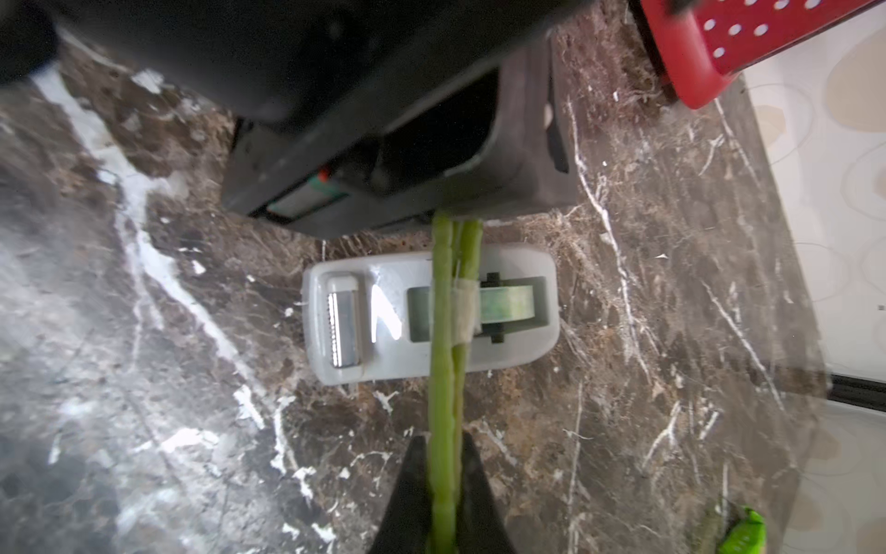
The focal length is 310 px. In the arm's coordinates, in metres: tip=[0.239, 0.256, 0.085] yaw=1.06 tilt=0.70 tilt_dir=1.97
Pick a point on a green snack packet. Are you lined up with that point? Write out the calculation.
Green snack packet: pixel (749, 533)
Going straight down, the gripper lands at: (377, 389)
Gap right in the image ≈ 0.376 m
Gap up in the image ≈ -0.172 m
Image right, in the arm's axes = (cos(yaw), sin(yaw)) = (cos(1.06), sin(1.06)) = (0.489, 0.872)
Image up, in the arm's axes = (-sin(yaw), cos(yaw)) = (-0.872, 0.489)
Move = gap right * image right + gap up * image up = 0.376 * (0.489, 0.872) + (-0.172) * (-0.872, 0.489) = (0.334, 0.244) m
Goal = tip + move = (0.239, 0.256) + (0.334, 0.244) = (0.573, 0.500) m
Length of the move = sqrt(0.334^2 + 0.244^2) = 0.414 m
Lined up (within 0.02 m)? 0.414 >= 0.02, so no
